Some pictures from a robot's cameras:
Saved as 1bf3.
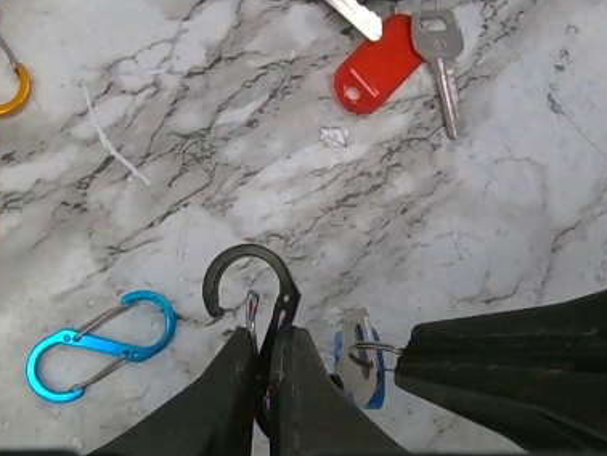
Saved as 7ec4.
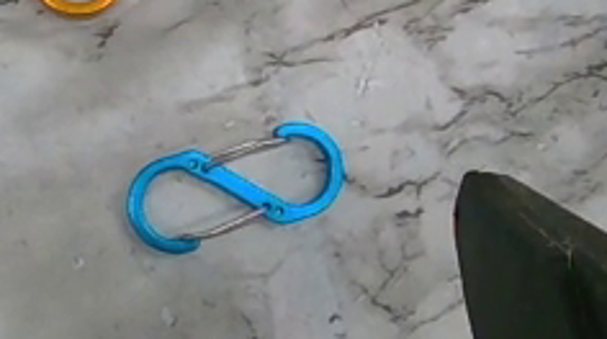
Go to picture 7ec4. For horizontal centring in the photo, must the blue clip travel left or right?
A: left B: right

B

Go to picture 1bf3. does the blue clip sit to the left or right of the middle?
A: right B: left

B

